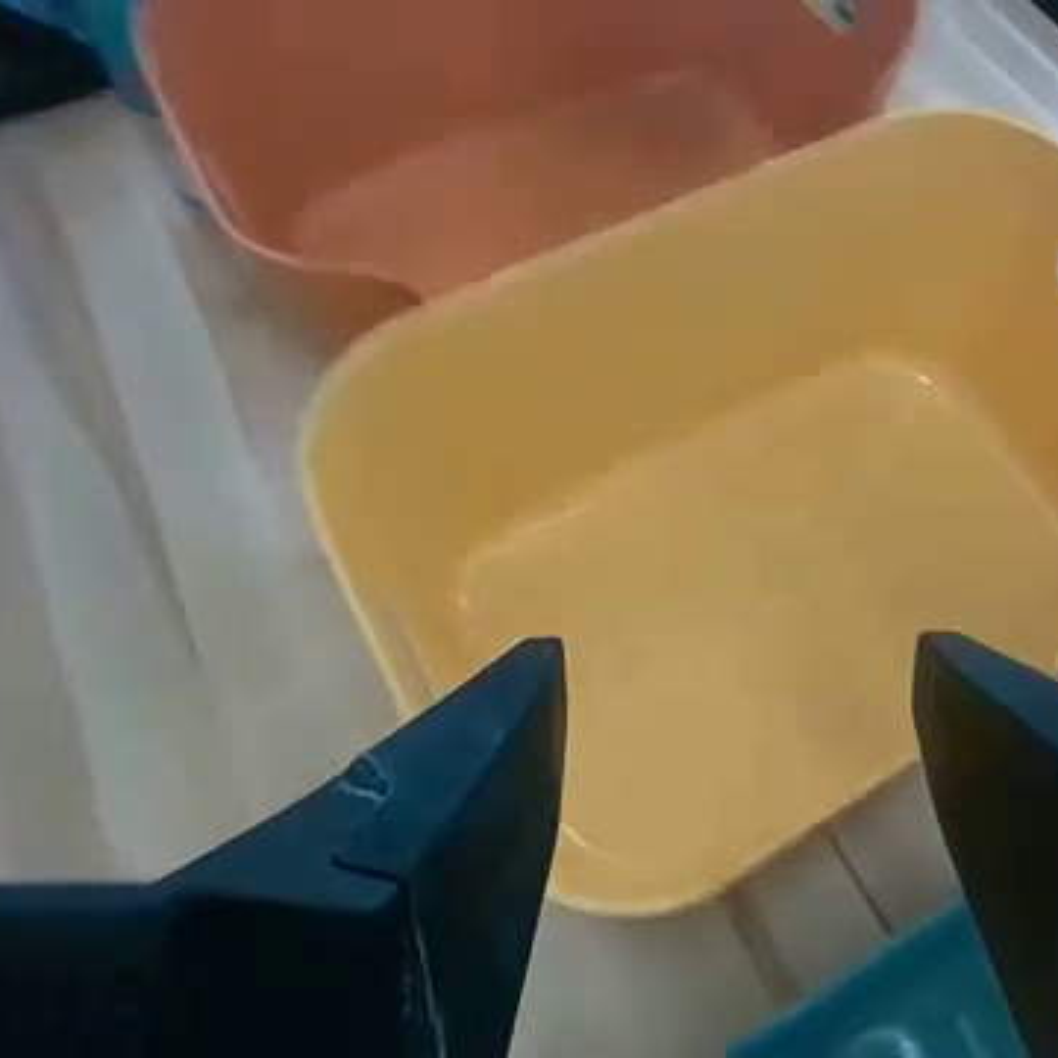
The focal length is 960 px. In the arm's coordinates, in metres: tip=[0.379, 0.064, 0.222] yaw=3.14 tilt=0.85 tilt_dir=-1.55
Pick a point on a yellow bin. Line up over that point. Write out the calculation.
Yellow bin: pixel (871, 407)
Going straight down, the gripper lands at: (724, 878)
Gap right in the picture ~ 0.070 m
Gap up in the picture ~ 0.201 m
Picture right, in the arm's axes = (cos(yaw), sin(yaw)) = (cos(3.14), sin(3.14)) = (-1.000, 0.002)
Picture up, in the arm's axes = (-sin(yaw), cos(yaw)) = (-0.002, -1.000)
Move = gap right * picture right + gap up * picture up = 0.070 * (-1.000, 0.002) + 0.201 * (-0.002, -1.000) = (-0.070, -0.201) m
Goal = tip + move = (0.379, 0.064) + (-0.070, -0.201) = (0.309, -0.137) m
Distance to move = sqrt((-0.070)**2 + (-0.201)**2) = 0.213 m
Lined up before moving (within 0.02 m)? 0.213 >= 0.02, so no
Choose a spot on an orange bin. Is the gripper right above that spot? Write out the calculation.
Orange bin: pixel (421, 136)
Going straight down, the gripper lands at: (724, 878)
Gap right in the picture ~ -0.140 m
Gap up in the picture ~ 0.353 m
Picture right, in the arm's axes = (cos(yaw), sin(yaw)) = (cos(3.14), sin(3.14)) = (-1.000, 0.002)
Picture up, in the arm's axes = (-sin(yaw), cos(yaw)) = (-0.002, -1.000)
Move = gap right * picture right + gap up * picture up = -0.140 * (-1.000, 0.002) + 0.353 * (-0.002, -1.000) = (0.139, -0.353) m
Goal = tip + move = (0.379, 0.064) + (0.139, -0.353) = (0.518, -0.289) m
Distance to move = sqrt(0.139**2 + (-0.353)**2) = 0.379 m
Lined up (within 0.02 m)? 0.379 >= 0.02, so no
